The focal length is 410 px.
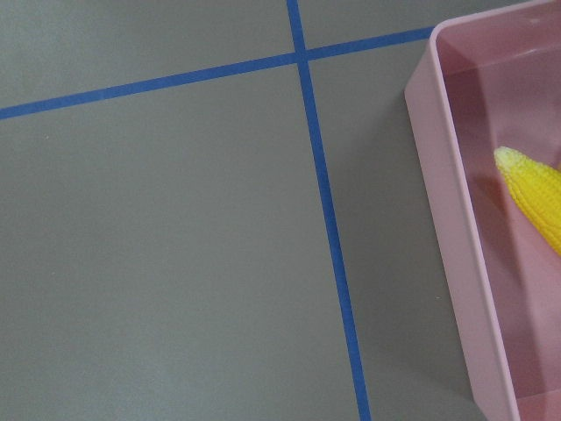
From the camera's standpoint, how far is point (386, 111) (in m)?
0.370

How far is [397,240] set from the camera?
1.217 ft

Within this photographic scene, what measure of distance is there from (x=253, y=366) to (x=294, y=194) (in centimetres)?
16.3

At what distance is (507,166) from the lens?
0.335m

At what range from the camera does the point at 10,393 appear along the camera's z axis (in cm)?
38.3

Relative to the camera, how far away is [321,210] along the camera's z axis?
0.373 meters

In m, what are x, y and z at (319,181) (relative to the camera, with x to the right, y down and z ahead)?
(0.035, -0.029, 0.373)

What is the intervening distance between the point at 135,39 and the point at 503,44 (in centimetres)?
31.9

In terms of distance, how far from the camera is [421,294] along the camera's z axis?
371mm

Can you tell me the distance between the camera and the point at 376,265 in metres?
0.372

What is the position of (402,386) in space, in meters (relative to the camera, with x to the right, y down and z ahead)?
(0.111, 0.158, 0.372)

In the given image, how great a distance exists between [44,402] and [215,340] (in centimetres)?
17.3

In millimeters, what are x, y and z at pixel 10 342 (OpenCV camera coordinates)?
(-256, 122, 383)

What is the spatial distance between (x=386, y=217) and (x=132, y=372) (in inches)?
10.81

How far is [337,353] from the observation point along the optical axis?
37.4 cm

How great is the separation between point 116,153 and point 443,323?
0.339 metres

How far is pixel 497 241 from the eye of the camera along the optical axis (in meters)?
0.364

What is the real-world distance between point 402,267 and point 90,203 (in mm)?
293
